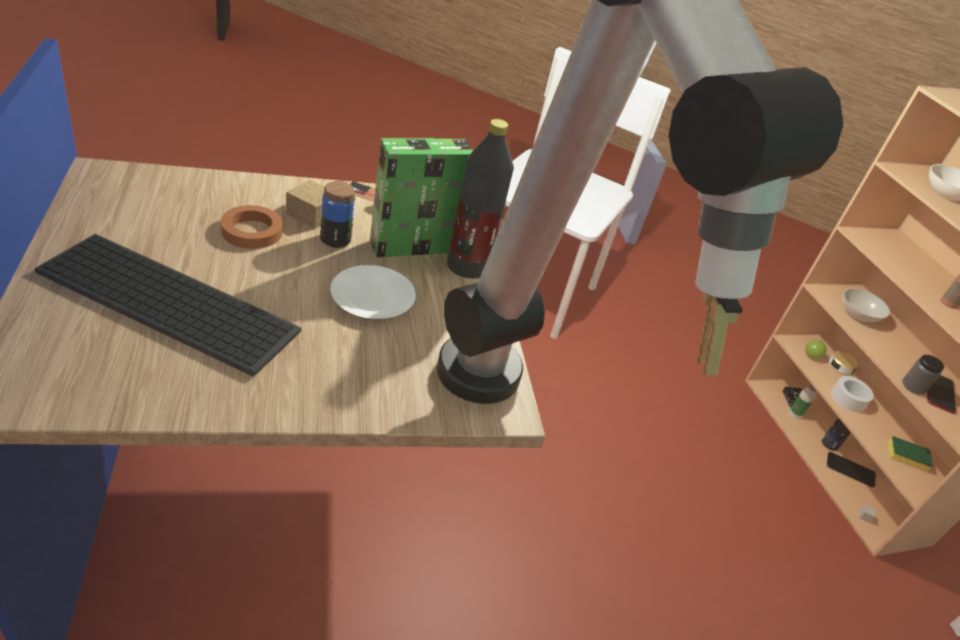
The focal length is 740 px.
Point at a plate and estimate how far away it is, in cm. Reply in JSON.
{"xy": [373, 291], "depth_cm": 137.0}
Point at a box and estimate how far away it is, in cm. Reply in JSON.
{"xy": [305, 203], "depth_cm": 146.7}
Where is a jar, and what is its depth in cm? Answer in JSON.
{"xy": [337, 214], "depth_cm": 140.0}
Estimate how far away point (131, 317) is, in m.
1.203
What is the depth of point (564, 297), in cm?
260.0
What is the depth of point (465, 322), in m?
1.138
